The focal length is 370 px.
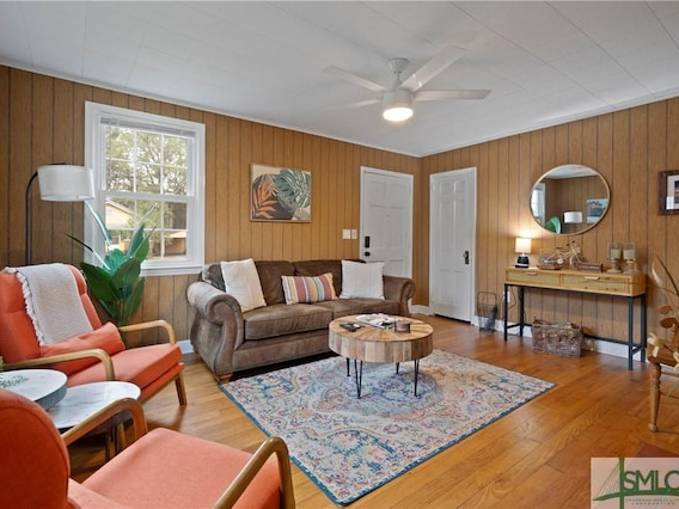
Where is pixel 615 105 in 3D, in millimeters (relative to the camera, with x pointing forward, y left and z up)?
(3730, -2744, 1485)

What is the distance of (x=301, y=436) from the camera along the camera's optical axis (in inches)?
84.1

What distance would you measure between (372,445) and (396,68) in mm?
2590

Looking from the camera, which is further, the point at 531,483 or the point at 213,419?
the point at 213,419

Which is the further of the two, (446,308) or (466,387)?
(446,308)

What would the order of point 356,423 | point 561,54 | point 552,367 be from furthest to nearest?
point 552,367 > point 561,54 > point 356,423

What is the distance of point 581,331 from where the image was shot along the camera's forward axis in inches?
152

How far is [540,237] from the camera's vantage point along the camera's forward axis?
440cm

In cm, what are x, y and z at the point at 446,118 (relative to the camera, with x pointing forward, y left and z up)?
(410, -118, 150)

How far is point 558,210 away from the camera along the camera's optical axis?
423 centimetres

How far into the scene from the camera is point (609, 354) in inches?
151

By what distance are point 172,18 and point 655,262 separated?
4.55m

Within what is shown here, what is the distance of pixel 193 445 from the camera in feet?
4.35

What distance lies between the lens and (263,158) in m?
4.20

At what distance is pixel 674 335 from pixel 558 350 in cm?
136

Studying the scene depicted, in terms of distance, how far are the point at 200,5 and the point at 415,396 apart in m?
2.88

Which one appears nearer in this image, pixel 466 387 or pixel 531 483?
pixel 531 483

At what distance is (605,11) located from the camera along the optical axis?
222 centimetres

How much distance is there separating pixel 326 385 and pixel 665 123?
3904mm

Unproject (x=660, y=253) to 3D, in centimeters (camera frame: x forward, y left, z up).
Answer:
(355, -303, 1)

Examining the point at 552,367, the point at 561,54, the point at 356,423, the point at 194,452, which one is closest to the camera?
the point at 194,452

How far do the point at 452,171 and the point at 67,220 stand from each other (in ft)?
15.3

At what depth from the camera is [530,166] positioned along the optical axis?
14.7 feet
